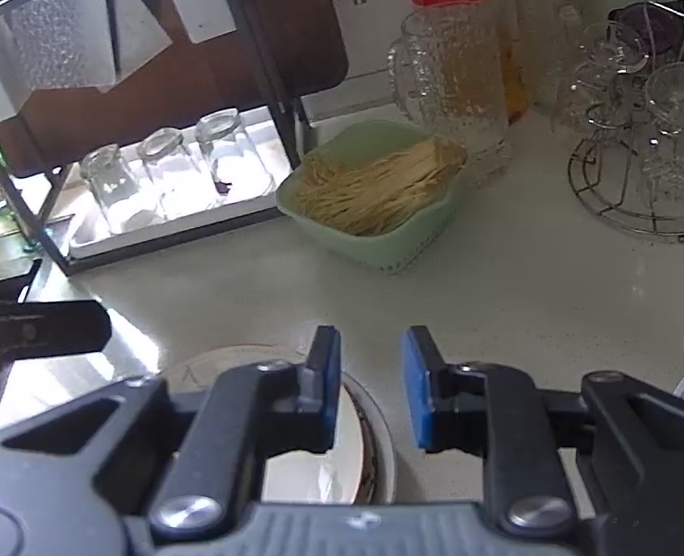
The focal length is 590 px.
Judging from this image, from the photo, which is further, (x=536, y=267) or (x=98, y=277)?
(x=98, y=277)

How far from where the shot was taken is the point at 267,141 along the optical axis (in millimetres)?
622

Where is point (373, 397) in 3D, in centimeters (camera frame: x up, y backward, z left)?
(-8.4, -41.2, -2.2)

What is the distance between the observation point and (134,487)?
73mm

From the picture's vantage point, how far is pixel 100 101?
1.843 ft

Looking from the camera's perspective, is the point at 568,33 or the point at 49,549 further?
the point at 568,33

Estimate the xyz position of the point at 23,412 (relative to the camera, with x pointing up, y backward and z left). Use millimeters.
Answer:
(-133, -488, 294)

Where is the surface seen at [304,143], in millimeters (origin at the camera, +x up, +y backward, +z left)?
(147, -638, 42)

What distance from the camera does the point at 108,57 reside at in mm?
464

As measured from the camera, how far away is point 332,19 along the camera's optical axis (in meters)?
0.536

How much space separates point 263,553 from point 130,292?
0.549m

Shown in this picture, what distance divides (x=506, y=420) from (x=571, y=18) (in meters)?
0.498

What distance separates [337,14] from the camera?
0.539 metres

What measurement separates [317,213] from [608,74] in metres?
0.268

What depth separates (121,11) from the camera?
441mm

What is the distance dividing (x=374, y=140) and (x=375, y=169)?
0.072 metres

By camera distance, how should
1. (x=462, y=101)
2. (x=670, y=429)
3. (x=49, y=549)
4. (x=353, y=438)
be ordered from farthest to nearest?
1. (x=462, y=101)
2. (x=353, y=438)
3. (x=670, y=429)
4. (x=49, y=549)

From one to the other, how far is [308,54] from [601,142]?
0.297 meters

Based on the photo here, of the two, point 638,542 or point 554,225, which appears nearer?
point 638,542

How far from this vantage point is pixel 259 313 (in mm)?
500

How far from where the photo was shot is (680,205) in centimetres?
44.0

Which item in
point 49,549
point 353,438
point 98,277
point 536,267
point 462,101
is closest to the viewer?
point 49,549

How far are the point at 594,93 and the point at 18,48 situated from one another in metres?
0.502
